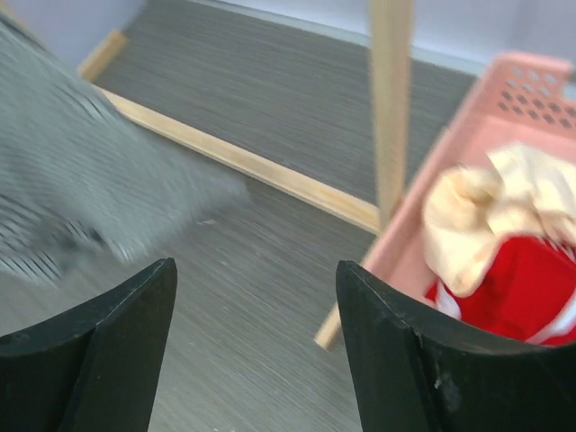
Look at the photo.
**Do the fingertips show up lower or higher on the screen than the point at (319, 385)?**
higher

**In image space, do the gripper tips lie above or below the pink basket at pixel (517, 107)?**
below

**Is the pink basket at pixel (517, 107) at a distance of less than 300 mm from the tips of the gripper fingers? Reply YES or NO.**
NO

